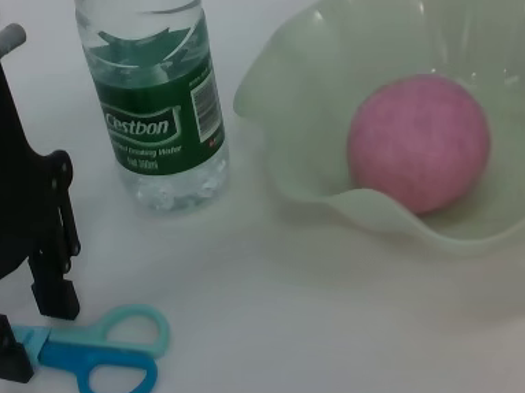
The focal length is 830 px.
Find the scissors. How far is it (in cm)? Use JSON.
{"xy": [73, 349], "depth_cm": 36.9}
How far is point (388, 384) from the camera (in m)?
0.334
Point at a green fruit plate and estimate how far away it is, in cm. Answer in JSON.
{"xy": [521, 34], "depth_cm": 45.4}
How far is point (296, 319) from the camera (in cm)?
36.8
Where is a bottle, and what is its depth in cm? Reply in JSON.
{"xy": [140, 18], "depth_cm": 36.6}
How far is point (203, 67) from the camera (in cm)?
39.1
